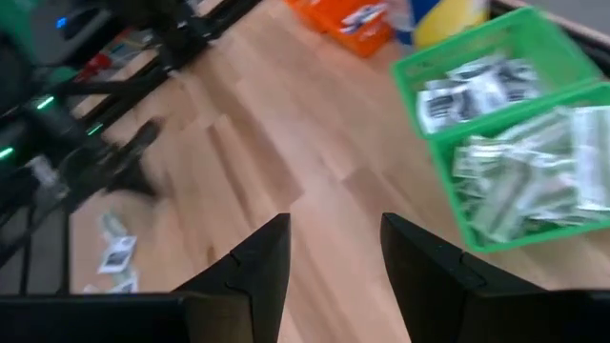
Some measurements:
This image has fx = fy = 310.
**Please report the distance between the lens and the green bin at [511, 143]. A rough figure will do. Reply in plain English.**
The green bin at [511, 143] is at a depth of 0.27 meters.

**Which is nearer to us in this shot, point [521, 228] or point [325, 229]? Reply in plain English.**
Between point [325, 229] and point [521, 228], the nearer to the camera turns out to be point [521, 228].

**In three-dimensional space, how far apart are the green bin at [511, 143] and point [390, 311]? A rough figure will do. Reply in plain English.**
The vector from the green bin at [511, 143] to point [390, 311] has a length of 0.19 meters.

